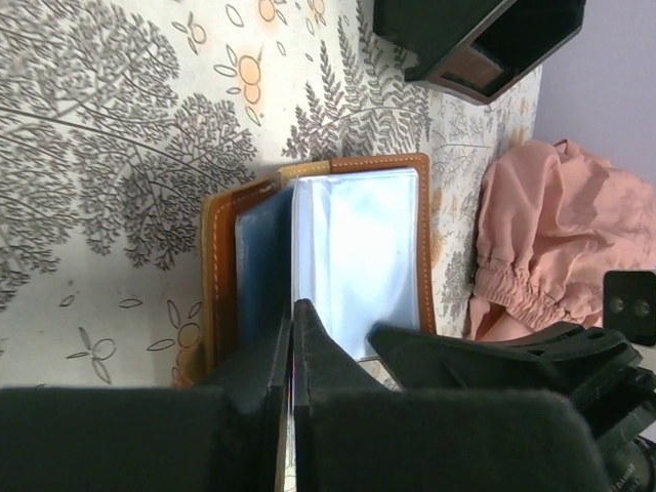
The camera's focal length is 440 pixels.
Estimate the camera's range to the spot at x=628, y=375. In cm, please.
About 21.7 cm.
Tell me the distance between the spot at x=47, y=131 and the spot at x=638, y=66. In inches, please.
About 27.4 in.
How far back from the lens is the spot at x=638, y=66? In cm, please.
About 58.3 cm.
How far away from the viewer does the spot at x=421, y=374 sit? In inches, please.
About 8.8 in.
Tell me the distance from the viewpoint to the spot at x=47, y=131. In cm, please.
About 10.3 cm.
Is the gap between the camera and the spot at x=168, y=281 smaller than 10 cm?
No.
